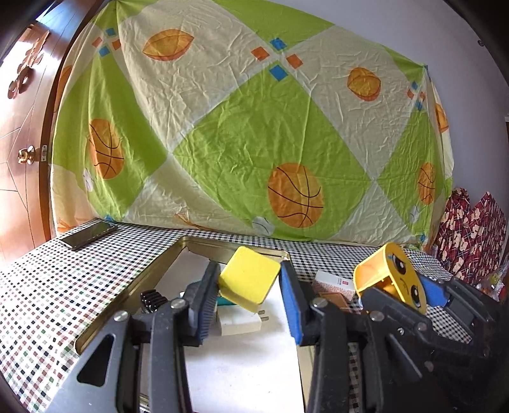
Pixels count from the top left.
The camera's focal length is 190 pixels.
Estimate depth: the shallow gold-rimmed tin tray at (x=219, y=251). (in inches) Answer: 13.7
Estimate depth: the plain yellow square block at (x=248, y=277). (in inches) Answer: 4.1
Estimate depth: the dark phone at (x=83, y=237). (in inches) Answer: 12.6
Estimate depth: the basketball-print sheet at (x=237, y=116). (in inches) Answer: 15.6
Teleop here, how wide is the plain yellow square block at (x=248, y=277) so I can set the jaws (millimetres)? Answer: 28
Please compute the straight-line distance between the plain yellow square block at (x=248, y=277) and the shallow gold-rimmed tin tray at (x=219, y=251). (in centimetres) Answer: 25.0
